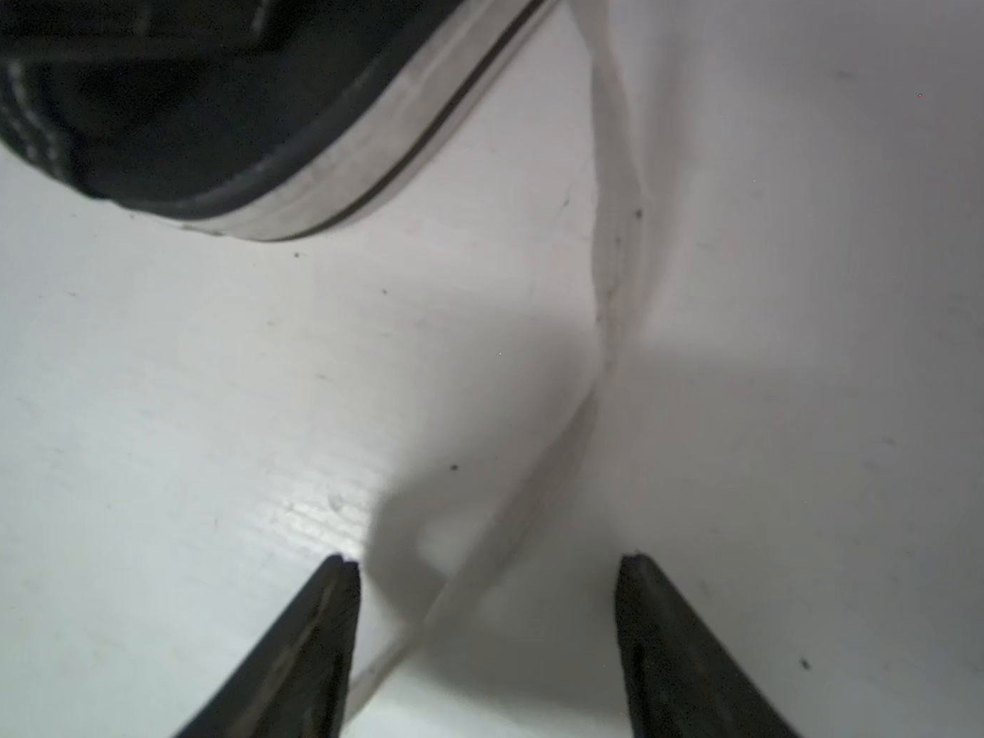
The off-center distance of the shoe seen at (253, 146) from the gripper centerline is 40 millimeters left.
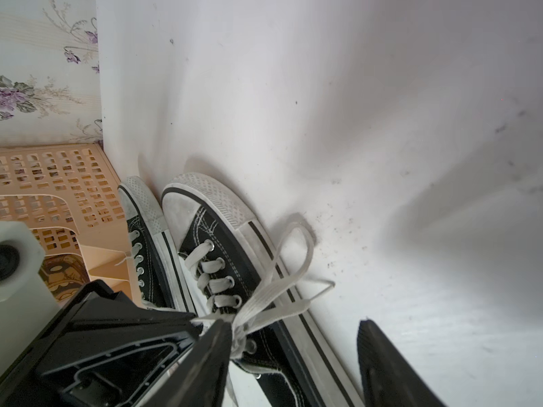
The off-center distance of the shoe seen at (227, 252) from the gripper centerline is 48 millimeters left.
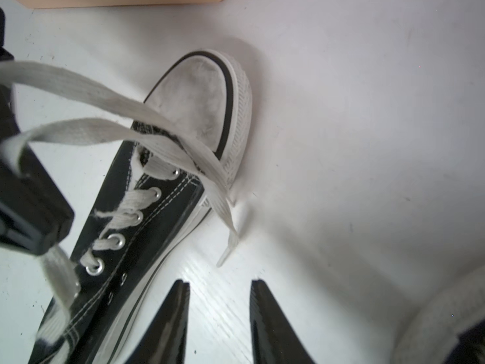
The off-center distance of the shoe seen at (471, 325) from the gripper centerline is 94 millimeters right.
